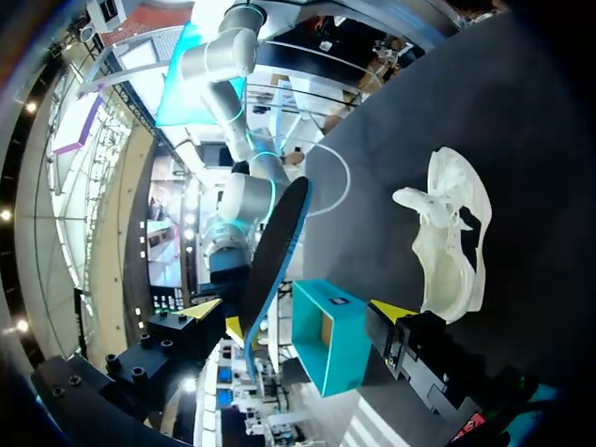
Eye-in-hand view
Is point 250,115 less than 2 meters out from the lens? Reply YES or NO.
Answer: NO
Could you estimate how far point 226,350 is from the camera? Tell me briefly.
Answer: 5.18 meters or so.
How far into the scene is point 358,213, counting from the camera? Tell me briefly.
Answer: Somewhere near 0.60 meters.
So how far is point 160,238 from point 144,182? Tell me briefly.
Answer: 1.88 meters or so.
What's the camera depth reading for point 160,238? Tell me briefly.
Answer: Around 5.31 meters.
